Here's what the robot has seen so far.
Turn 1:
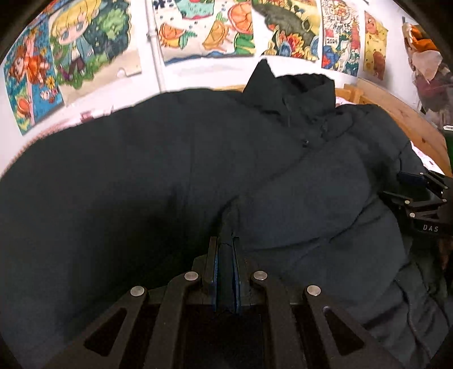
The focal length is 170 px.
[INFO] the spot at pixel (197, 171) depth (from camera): 14.7 cm
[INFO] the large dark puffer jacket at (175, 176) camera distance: 14.1 cm
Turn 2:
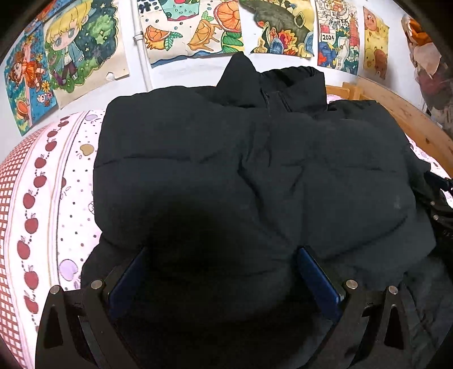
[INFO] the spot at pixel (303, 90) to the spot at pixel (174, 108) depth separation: 8.8 cm
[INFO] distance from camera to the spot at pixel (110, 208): 11.3 cm
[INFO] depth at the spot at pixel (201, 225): 11.1 cm
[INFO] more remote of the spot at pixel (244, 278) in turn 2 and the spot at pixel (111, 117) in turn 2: the spot at pixel (111, 117) in turn 2
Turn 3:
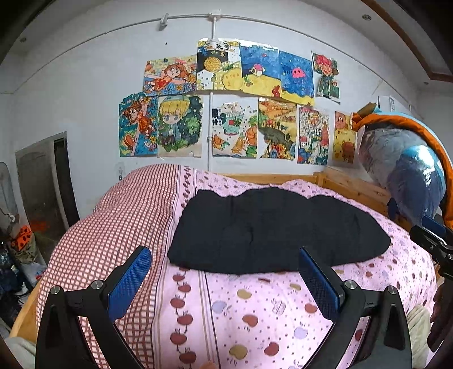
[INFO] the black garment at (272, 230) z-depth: 30.2 cm
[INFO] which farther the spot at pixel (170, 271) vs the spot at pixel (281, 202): the spot at pixel (281, 202)
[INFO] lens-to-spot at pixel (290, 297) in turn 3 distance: 21.1 cm
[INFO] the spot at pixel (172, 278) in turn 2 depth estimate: 10.4 cm
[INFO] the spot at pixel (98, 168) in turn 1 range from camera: 12.4 cm
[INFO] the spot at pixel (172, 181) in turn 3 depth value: 56.1 cm
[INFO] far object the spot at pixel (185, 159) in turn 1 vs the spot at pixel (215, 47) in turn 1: the spot at pixel (215, 47) in turn 1
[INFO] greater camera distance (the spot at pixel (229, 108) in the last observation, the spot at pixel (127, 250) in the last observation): the spot at pixel (229, 108) in the last observation
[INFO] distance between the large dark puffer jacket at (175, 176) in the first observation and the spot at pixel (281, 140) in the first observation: 13.6 cm
